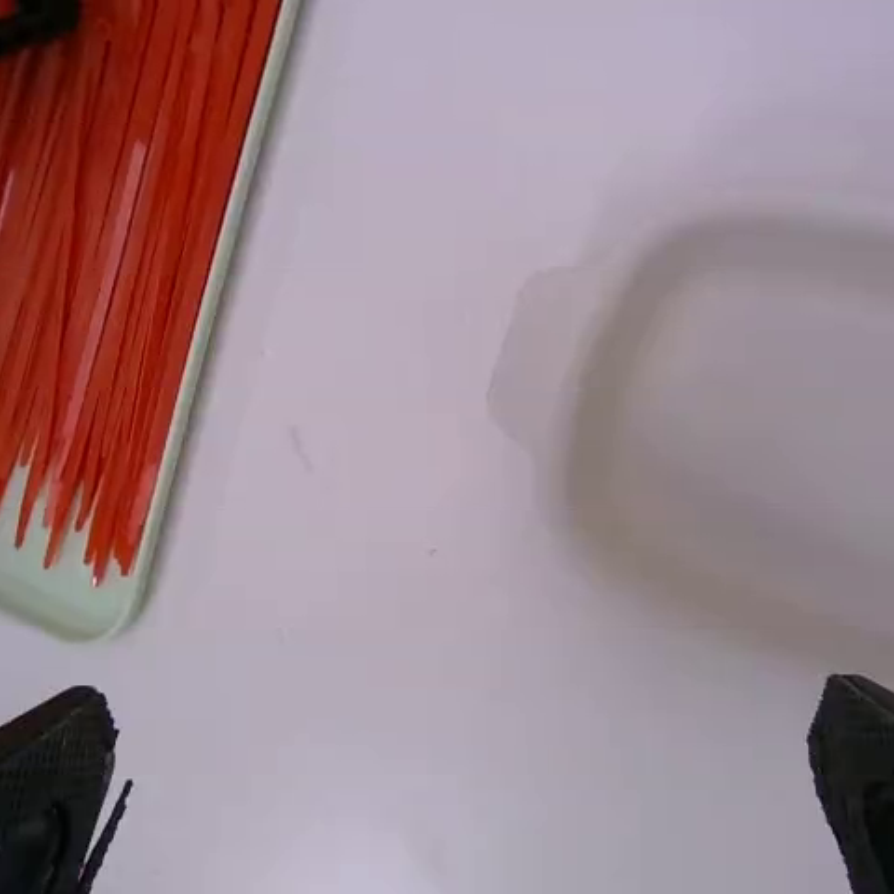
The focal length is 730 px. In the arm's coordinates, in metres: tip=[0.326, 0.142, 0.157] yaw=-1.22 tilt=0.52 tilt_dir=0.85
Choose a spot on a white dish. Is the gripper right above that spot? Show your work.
White dish: pixel (812, 429)
Spot straight below the gripper: (599, 543)
Gap right in the picture ~ 0.076 m
Gap up in the picture ~ 0.042 m
Picture right, in the arm's axes = (cos(yaw), sin(yaw)) = (cos(-1.22), sin(-1.22)) = (0.344, -0.939)
Picture up, in the arm's axes = (-sin(yaw), cos(yaw)) = (0.939, 0.344)
Move = gap right * picture right + gap up * picture up = 0.076 * (0.344, -0.939) + 0.042 * (0.939, 0.344) = (0.066, -0.057) m
New position = tip + move = (0.326, 0.142) + (0.066, -0.057) = (0.392, 0.085) m
Length of the move = sqrt(0.066**2 + (-0.057)**2) = 0.087 m
Lined up (within 0.02 m)? 0.087 >= 0.02, so no
